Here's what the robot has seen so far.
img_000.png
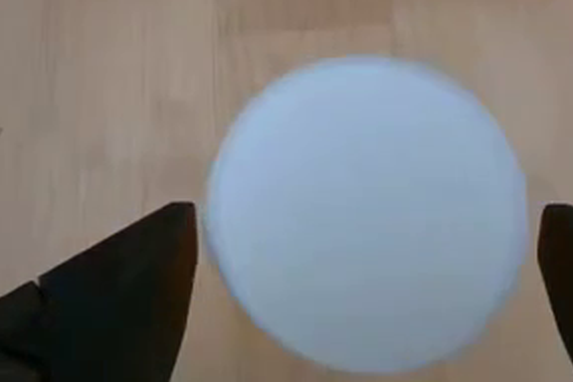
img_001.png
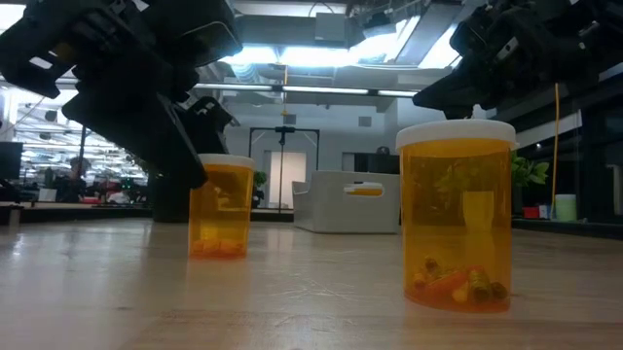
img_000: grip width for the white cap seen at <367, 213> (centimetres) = 4.6
